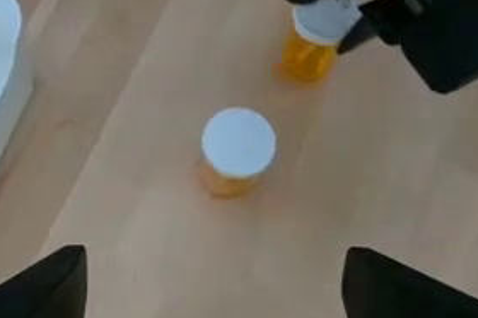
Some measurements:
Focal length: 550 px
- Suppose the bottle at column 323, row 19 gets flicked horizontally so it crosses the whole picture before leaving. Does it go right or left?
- left
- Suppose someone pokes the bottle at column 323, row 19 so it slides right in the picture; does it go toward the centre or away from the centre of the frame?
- away from the centre
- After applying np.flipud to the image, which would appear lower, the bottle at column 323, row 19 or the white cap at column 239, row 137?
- the bottle
